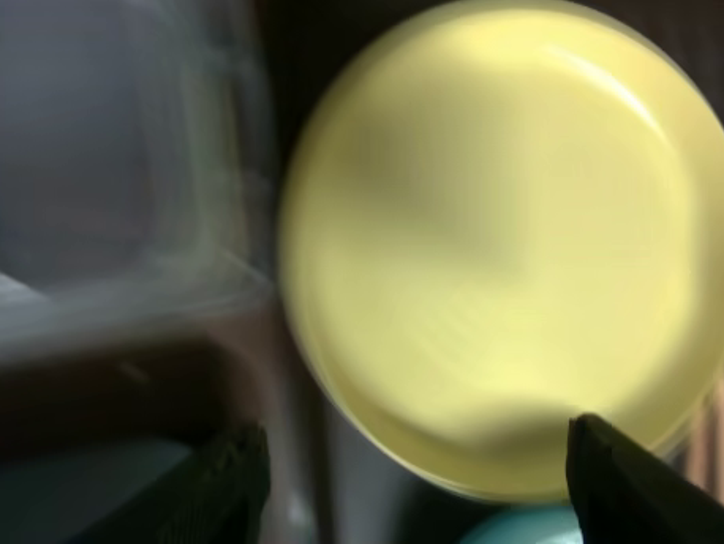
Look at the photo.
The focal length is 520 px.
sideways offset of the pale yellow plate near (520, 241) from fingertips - Right by 4.5 centimetres
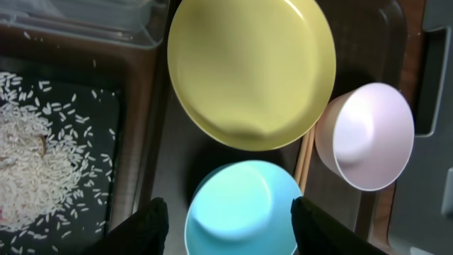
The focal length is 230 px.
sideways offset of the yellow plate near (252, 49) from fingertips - Right by 2.7 centimetres
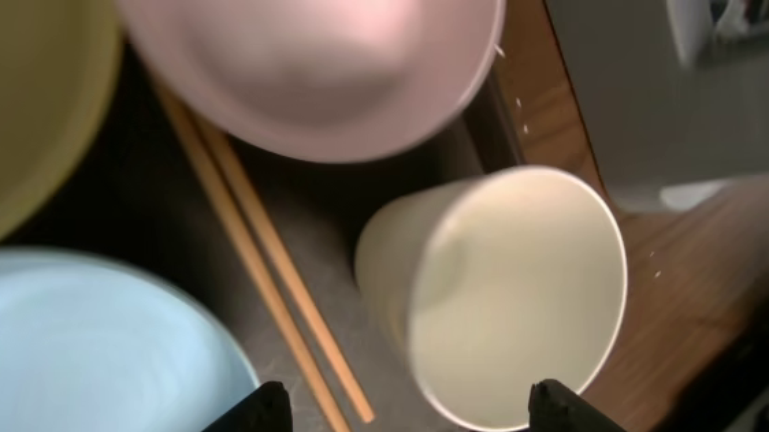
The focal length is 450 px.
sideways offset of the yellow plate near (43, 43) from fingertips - Left by 11.8 centimetres
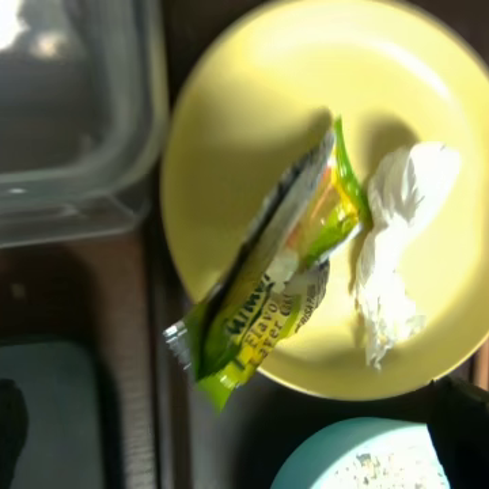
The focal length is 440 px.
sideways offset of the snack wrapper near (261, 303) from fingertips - Right by 1.5 centimetres
